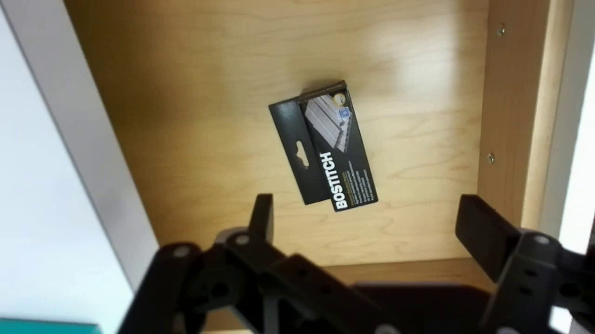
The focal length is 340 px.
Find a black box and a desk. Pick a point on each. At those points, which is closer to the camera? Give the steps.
Black box: pixel (325, 145), depth ~ 30.5 cm
Desk: pixel (41, 185), depth ~ 18.4 cm
Compare the depths: 18.4 < 30.5
Closer to the camera: desk
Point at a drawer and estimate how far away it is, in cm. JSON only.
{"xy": [509, 115], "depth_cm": 25.1}
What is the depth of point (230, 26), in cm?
28.7
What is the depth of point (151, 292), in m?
0.09
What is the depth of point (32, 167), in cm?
17.9
